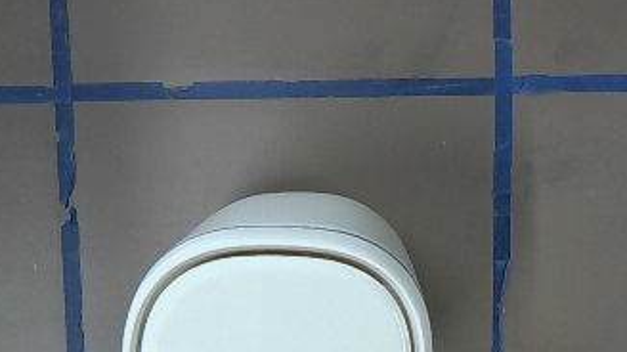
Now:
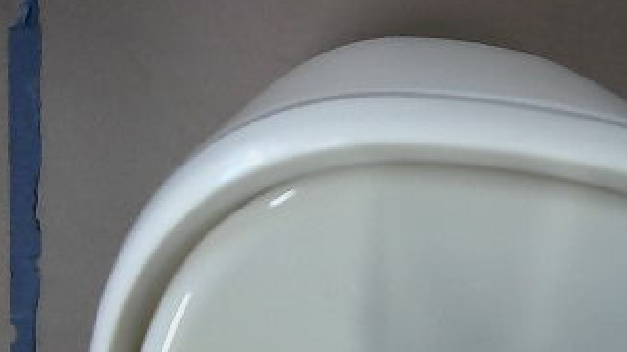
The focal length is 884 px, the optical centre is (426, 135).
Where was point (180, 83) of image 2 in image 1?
[155, 244]
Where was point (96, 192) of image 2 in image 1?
[113, 310]
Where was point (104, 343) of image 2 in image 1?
out of view
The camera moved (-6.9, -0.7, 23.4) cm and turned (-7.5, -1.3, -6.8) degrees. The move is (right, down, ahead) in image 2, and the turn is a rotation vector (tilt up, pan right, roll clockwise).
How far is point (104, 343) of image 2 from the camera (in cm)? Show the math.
In image 1: out of view, so can't triangulate
Depth ≈ 15.6 cm
